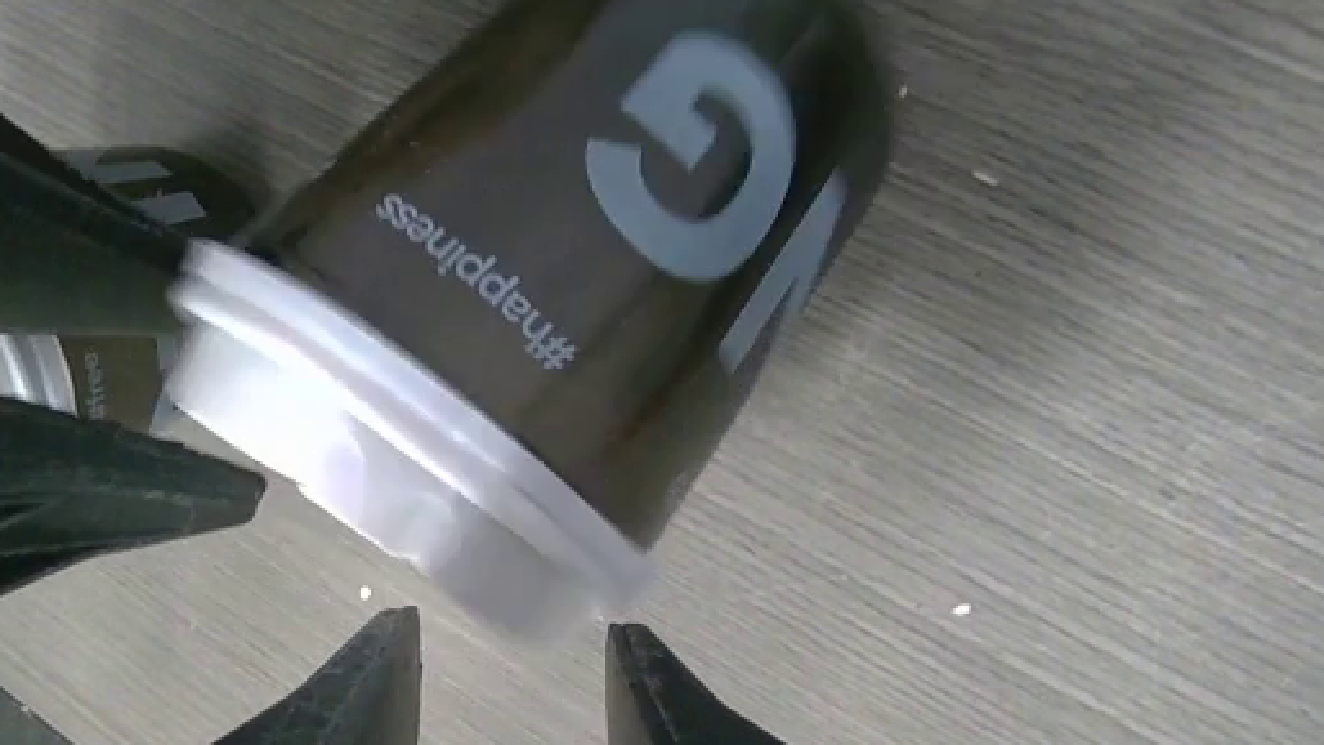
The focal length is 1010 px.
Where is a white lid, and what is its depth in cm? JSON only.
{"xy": [279, 369], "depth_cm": 12.9}
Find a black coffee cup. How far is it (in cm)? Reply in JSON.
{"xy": [588, 215], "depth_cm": 13.3}
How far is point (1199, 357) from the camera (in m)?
0.178
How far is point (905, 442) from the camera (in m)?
0.211
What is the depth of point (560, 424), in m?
0.129
